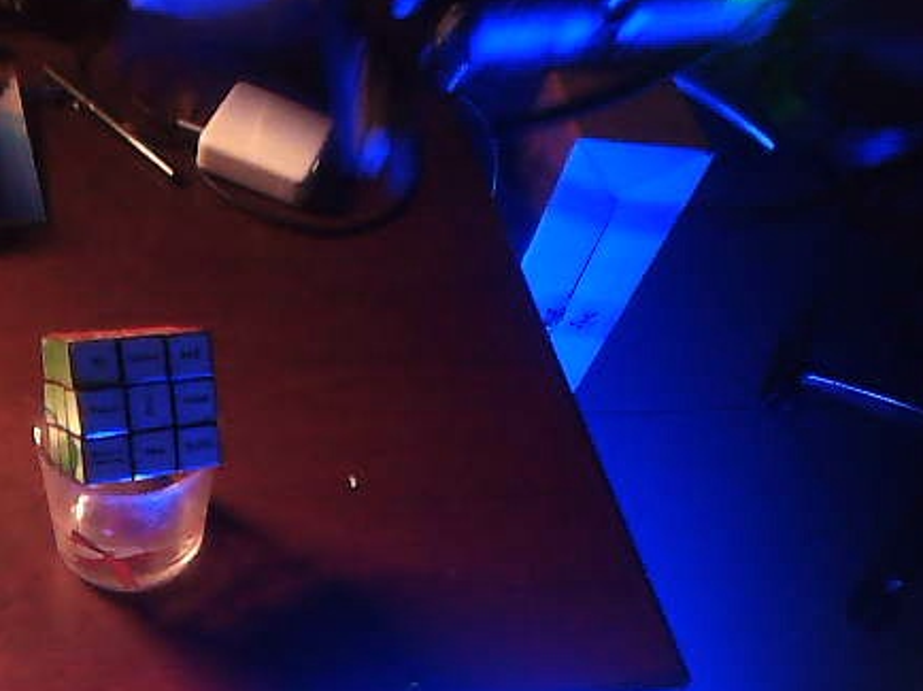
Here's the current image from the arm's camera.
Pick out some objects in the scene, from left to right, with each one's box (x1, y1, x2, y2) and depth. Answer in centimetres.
clear glass cup: [36, 449, 215, 593], 44.1 cm
rubik's cube: [43, 327, 221, 483], 39.0 cm
white box: [523, 138, 712, 389], 78.5 cm

